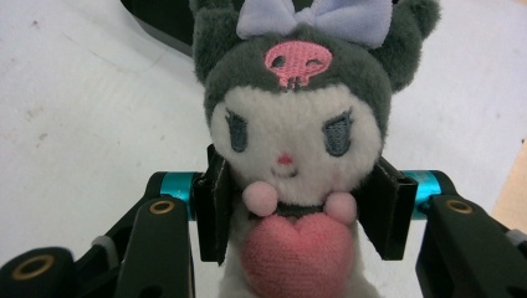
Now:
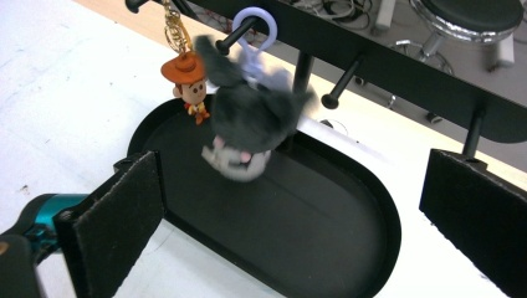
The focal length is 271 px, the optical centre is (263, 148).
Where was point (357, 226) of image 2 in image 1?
hidden
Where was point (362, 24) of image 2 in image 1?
out of view
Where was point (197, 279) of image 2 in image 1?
[190, 89]
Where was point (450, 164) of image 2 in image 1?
on the gripper
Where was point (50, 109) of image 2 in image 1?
out of view
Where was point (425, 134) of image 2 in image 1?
out of view
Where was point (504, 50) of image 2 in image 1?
out of view
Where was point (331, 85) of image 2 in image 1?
out of view
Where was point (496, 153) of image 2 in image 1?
out of view
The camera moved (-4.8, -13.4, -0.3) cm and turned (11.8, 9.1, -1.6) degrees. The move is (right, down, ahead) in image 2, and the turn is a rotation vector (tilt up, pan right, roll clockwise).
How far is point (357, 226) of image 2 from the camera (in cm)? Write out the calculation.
Match in image 1: hidden, so can't triangulate
Estimated depth ≈ 28.9 cm
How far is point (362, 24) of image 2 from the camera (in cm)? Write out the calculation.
Match in image 1: out of view, so can't triangulate
Estimated depth ≈ 135.8 cm
